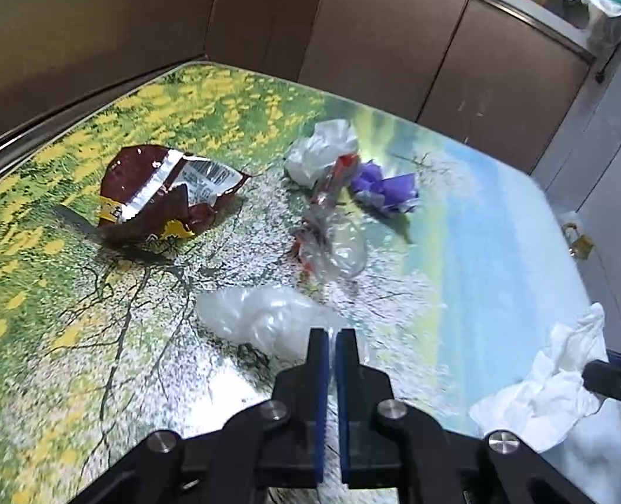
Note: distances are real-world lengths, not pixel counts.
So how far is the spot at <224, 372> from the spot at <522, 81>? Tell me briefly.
Approximately 120.1 cm.
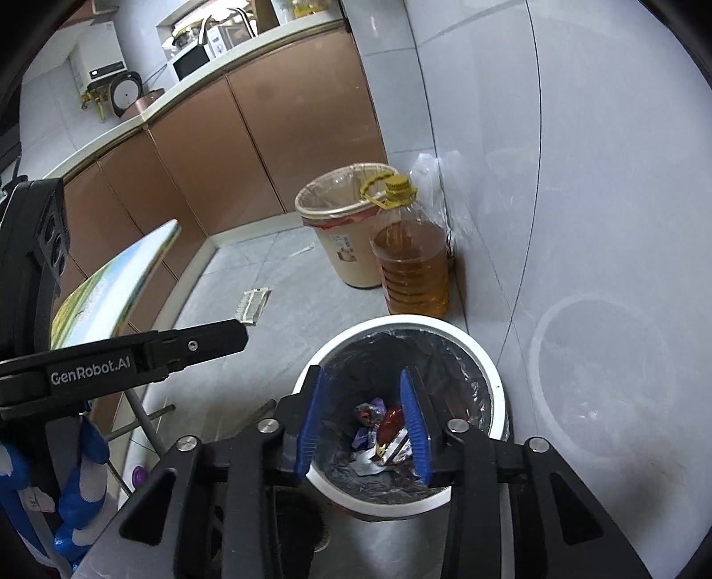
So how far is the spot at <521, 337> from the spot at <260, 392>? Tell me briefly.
Approximately 61.4 cm.
